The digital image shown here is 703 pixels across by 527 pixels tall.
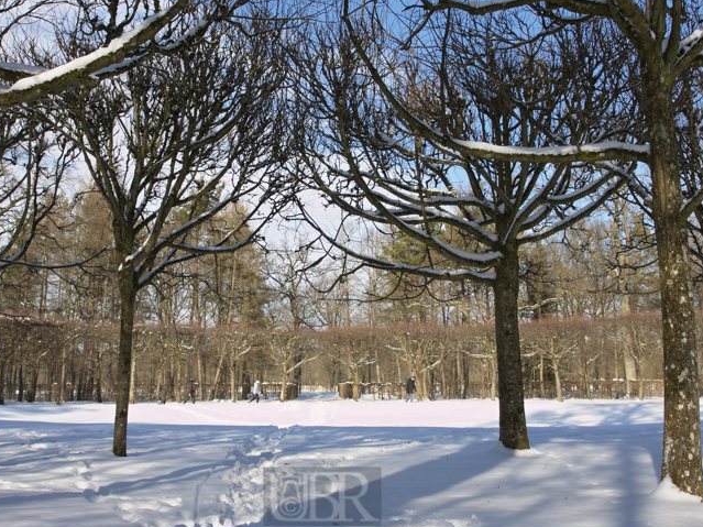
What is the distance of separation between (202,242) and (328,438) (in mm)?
20397

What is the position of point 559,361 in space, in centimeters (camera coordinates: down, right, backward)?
(377, 802, -2361)

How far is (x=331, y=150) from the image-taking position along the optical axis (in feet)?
29.4

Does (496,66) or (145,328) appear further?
(145,328)

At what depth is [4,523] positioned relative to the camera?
12.6 ft

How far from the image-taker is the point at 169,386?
87.7 ft

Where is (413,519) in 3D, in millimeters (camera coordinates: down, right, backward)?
(1930, 457, -4595)

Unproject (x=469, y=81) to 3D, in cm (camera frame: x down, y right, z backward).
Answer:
(-235, 151, -765)

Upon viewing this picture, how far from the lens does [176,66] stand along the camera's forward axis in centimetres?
750

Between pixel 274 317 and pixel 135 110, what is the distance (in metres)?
22.4

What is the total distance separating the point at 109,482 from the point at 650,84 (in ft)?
20.5

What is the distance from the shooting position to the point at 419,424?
637 inches

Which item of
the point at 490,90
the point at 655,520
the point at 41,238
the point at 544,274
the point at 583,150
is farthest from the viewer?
the point at 41,238

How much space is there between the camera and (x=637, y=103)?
7.72 meters

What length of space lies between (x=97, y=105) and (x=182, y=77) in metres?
1.20

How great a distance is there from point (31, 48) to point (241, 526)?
7.32 metres

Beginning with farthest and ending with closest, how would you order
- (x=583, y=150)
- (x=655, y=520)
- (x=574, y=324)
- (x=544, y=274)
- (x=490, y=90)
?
(x=574, y=324) → (x=544, y=274) → (x=490, y=90) → (x=583, y=150) → (x=655, y=520)

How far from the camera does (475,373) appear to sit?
3210cm

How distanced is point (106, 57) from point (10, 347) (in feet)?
66.2

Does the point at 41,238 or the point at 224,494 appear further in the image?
the point at 41,238

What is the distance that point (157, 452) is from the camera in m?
8.16

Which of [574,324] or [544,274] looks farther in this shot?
[574,324]

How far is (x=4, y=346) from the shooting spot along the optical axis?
21.0m
